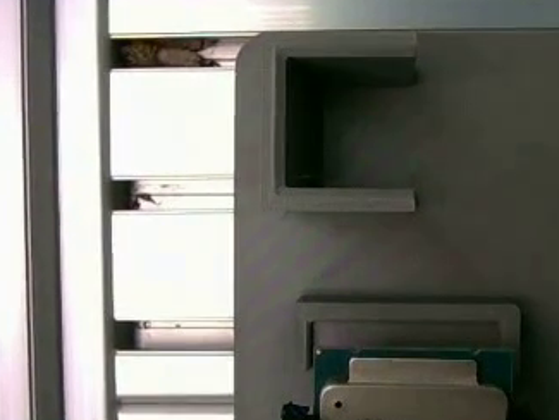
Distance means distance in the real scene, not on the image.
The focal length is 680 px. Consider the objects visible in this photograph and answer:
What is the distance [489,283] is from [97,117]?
118 mm

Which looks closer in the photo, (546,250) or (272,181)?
(272,181)

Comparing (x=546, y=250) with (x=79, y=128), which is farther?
(x=79, y=128)

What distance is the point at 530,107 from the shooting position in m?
0.17

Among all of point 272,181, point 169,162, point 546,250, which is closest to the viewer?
point 272,181

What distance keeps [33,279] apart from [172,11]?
8.5 centimetres

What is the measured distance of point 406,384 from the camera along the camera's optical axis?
0.15 m

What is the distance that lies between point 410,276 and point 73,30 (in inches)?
4.57

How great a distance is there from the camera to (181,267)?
0.644 ft

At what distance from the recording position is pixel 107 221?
0.20 meters

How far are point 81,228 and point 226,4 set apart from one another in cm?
7.5

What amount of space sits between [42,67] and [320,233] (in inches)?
3.64

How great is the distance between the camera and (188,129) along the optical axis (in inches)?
7.68

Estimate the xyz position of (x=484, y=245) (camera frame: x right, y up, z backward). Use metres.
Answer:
(0.054, -0.009, -0.177)

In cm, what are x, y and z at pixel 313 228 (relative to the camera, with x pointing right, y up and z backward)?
(1.0, -0.5, -18.3)

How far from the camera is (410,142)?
179mm

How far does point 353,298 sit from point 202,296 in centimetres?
4.3

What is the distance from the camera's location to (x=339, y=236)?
7.18 inches

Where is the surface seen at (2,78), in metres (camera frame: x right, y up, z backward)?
(-0.077, 0.037, -0.203)

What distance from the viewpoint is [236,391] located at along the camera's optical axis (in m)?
0.19

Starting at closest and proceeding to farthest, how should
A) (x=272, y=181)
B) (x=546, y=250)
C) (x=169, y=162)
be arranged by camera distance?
(x=272, y=181) < (x=546, y=250) < (x=169, y=162)

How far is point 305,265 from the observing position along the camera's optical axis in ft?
0.60

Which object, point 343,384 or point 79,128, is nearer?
point 343,384
